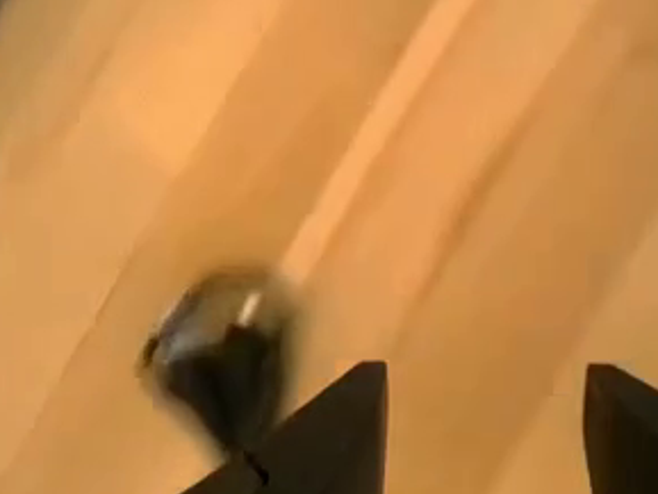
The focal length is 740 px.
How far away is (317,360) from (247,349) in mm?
24

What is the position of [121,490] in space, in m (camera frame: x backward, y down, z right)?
(-0.249, 0.080, -0.067)

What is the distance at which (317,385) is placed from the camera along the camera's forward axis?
0.771 ft

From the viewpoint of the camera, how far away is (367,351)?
232mm

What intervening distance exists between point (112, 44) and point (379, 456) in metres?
0.220

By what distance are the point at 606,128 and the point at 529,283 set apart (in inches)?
2.10

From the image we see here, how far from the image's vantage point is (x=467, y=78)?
23.3 cm

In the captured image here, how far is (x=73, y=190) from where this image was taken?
0.880 ft

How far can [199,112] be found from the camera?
0.848ft

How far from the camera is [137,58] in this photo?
26.8 cm

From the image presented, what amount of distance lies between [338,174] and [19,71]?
4.98 inches

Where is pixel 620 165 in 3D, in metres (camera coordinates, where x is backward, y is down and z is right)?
(-0.217, -0.025, 0.089)

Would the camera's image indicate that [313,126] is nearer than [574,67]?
No

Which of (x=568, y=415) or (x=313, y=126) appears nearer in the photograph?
(x=568, y=415)

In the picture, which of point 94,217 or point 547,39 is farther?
point 94,217

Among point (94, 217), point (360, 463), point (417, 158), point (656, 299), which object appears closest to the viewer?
point (360, 463)

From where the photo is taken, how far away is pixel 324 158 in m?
0.244

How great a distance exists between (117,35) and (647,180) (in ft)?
0.614

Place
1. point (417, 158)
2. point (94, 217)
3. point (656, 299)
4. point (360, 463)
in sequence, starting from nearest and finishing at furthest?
1. point (360, 463)
2. point (656, 299)
3. point (417, 158)
4. point (94, 217)

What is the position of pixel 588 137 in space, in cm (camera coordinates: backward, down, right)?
(-22.0, -3.4, 8.0)

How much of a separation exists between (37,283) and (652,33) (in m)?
0.220

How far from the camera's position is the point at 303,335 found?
9.38 inches

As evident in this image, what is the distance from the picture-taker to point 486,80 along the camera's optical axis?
23.2 centimetres
